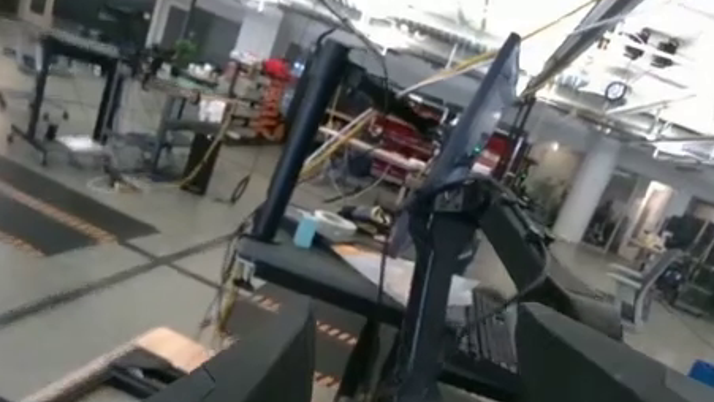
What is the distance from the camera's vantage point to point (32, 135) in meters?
3.910

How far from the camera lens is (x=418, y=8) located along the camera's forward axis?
4.926m

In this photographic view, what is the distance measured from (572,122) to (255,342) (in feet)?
17.151

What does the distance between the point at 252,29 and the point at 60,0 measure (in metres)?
1.682

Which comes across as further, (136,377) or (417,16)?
(417,16)

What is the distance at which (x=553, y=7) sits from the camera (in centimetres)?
447.1

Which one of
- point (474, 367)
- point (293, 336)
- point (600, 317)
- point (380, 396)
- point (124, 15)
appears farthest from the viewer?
point (124, 15)

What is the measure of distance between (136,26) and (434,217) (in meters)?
4.174

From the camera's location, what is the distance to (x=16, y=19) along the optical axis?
5.054 metres

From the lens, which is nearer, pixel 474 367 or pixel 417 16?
pixel 474 367

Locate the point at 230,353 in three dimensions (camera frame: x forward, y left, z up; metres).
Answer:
(0.078, 0.019, -0.023)

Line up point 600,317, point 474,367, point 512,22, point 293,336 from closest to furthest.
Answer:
point 293,336 → point 600,317 → point 474,367 → point 512,22

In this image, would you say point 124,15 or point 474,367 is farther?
point 124,15

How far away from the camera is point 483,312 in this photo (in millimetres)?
1146

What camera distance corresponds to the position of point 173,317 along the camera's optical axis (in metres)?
2.447

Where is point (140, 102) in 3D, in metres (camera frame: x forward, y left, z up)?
(4.510, 1.863, 0.843)

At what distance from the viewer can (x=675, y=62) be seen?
4.416 metres

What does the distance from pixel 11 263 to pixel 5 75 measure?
11.580 ft

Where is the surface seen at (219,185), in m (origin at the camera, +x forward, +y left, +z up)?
(4.756, 1.260, 0.130)

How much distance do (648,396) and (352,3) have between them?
535.1 centimetres

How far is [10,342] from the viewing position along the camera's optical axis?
1.893 m

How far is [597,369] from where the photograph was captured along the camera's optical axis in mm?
72

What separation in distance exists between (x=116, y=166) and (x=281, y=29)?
6.681ft
